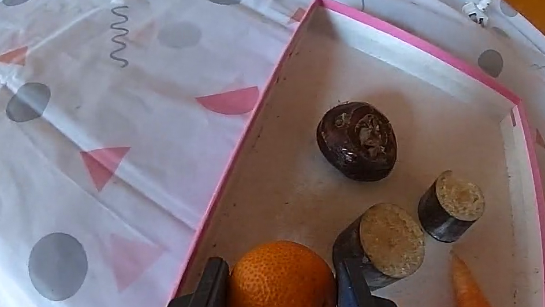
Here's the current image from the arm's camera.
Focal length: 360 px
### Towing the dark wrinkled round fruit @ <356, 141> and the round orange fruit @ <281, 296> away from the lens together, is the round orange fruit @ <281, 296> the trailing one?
yes

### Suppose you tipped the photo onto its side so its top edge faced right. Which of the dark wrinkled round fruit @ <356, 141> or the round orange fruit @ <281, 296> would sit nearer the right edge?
the dark wrinkled round fruit

